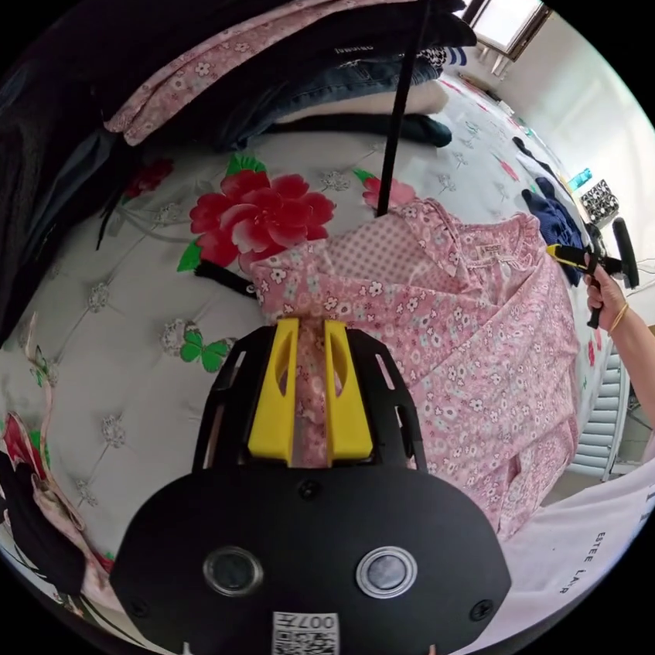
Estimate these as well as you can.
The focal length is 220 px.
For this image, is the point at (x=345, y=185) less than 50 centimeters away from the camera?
Yes
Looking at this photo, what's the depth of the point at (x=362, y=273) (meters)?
0.189 meters.
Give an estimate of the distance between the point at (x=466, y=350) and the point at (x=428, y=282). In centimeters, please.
roughly 9.4 centimeters
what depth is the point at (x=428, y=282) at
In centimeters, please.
Estimated at 19.8 centimeters.
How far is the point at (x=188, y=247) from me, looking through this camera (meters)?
It's 0.192 meters away.
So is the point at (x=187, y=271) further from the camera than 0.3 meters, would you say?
No
